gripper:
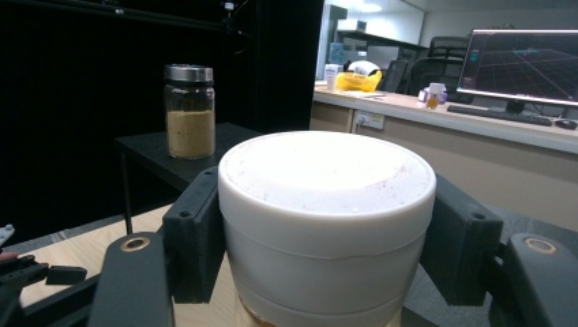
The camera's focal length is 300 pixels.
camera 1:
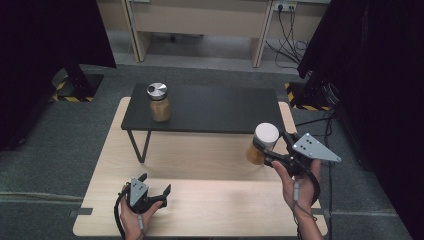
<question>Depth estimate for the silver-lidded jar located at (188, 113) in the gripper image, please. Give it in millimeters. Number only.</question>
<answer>329</answer>
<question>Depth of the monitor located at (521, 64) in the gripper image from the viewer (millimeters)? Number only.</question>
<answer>1459</answer>
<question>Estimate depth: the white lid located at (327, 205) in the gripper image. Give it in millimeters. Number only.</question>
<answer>62</answer>
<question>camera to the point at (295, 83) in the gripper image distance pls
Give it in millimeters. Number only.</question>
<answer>1429</answer>
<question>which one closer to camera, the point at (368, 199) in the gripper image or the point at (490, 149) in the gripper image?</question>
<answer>point at (368, 199) in the gripper image</answer>
